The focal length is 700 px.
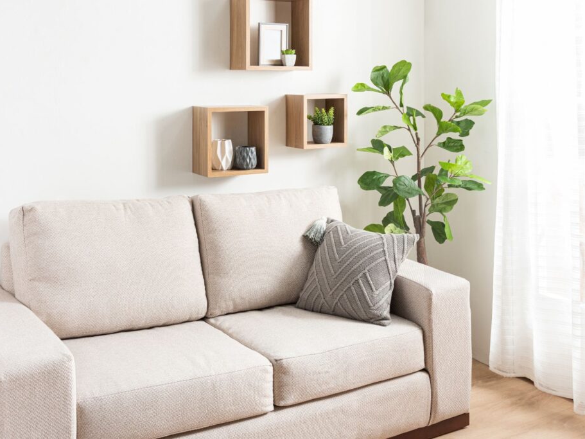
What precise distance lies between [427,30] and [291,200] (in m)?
1.37

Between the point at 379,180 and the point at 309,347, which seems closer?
the point at 309,347

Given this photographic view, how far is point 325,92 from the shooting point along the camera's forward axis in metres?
3.51

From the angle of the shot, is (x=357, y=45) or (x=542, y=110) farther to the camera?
(x=357, y=45)

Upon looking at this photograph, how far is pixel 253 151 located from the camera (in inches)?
124

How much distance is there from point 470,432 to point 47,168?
6.65 feet

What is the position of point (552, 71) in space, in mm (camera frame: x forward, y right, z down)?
(2954, 1107, -632)

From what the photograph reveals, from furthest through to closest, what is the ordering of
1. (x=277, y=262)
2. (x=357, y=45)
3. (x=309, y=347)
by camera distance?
1. (x=357, y=45)
2. (x=277, y=262)
3. (x=309, y=347)

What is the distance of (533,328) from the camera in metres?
3.13

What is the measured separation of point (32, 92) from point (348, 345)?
159cm

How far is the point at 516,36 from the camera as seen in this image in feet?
10.1

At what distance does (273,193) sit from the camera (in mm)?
3059

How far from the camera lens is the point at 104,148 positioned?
2.97 meters

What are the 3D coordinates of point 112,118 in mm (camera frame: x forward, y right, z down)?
(2972, -761, -427)

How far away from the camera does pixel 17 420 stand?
190cm

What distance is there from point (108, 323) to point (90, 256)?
0.25m

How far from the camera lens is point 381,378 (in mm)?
2569

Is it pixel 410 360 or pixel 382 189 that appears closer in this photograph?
pixel 410 360

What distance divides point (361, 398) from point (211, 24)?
1749 mm

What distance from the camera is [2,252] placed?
270 cm

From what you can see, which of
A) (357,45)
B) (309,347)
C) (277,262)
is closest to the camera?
(309,347)

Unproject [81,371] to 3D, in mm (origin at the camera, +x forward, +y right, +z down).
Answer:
(2179, -653, 470)

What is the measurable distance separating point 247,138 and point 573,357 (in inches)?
68.3
